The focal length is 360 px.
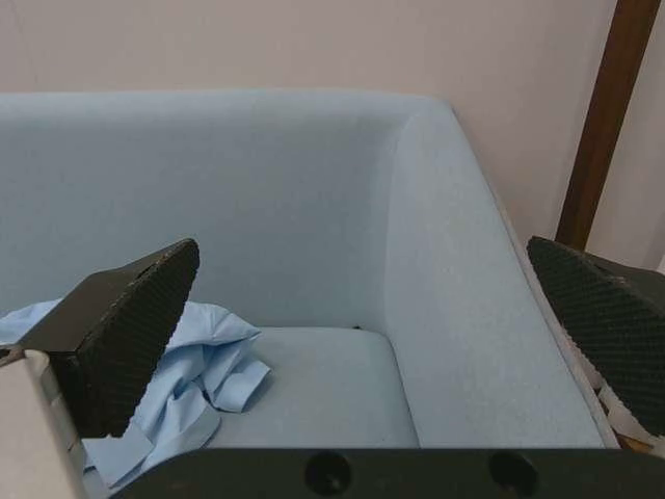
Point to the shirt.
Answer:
(198,364)

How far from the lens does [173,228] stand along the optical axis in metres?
0.560
